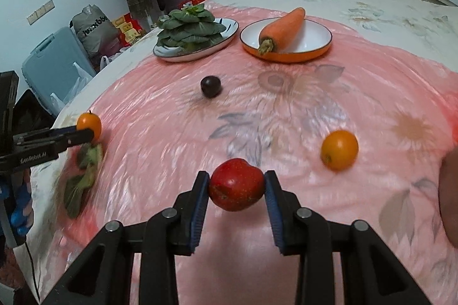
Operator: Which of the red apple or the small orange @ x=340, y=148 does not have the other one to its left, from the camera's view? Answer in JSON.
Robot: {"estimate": "the red apple"}
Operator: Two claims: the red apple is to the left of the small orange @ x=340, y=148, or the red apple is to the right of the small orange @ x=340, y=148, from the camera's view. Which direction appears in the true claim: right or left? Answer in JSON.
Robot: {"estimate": "left"}
